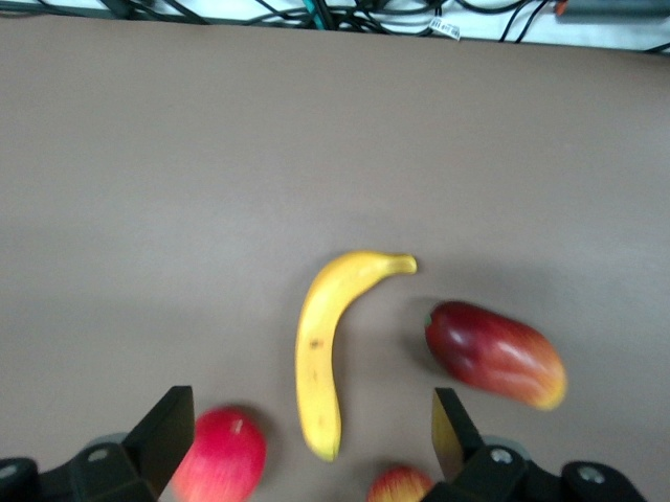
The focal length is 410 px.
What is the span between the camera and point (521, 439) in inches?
14.16

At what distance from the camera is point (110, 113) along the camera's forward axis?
0.39 meters

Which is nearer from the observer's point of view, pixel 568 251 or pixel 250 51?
pixel 568 251

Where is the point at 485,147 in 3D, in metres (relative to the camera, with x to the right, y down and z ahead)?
(0.134, -0.098, 0.368)

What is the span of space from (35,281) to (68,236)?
5.5cm

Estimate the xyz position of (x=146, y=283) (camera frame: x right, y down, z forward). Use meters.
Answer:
(-0.184, 0.027, 0.386)

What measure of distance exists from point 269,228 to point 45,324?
240 millimetres

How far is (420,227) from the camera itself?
1.213 ft

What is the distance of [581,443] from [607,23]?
378mm

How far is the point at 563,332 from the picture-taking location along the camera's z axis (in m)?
0.36

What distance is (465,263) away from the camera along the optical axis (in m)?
0.37

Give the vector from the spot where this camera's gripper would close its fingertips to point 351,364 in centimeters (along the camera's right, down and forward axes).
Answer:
(2.2, 3.8, 20.8)

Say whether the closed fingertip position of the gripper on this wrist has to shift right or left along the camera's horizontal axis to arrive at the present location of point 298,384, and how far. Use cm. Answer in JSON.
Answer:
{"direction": "left", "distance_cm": 2.3}

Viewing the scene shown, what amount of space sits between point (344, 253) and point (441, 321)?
0.10 metres

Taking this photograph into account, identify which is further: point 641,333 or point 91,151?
point 91,151

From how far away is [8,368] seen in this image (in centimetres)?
39.3

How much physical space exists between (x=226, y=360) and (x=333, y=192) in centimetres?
18.6

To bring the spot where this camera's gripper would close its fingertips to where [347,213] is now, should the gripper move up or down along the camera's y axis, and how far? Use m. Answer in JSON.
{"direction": "up", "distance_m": 0.101}

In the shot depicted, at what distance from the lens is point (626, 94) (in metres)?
0.36

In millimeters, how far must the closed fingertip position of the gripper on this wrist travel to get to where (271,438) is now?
244

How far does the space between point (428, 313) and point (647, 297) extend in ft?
0.65

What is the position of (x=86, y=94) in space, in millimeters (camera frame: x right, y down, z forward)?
(-247, -158, 395)

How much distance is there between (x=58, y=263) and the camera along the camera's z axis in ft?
1.29

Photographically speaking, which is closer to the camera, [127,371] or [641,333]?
[641,333]

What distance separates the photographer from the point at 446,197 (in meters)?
0.37
